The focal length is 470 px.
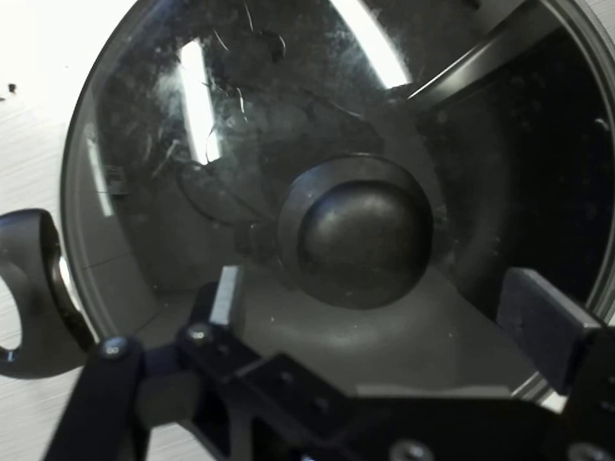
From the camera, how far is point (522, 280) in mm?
151

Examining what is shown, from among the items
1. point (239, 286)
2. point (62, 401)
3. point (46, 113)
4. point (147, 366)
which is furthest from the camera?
point (62, 401)

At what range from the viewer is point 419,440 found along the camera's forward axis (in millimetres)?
79

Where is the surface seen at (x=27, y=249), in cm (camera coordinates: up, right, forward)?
(-0.9, -13.0, 21.2)

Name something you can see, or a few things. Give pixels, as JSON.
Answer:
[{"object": "lid", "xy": [206, 205]}]

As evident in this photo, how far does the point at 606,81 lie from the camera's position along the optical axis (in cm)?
19.7

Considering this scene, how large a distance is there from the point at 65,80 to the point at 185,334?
256 millimetres

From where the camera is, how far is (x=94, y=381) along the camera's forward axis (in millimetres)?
96

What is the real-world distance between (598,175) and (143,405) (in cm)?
20.3

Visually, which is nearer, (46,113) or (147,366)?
(147,366)

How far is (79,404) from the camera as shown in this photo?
3.52 inches

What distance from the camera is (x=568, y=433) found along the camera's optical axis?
7.9cm

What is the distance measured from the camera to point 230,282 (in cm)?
14.2

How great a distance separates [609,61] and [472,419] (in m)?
0.17

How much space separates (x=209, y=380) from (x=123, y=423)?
0.02 m

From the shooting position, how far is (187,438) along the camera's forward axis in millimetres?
345

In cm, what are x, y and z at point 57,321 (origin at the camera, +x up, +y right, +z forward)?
(-4.3, -11.9, 21.8)
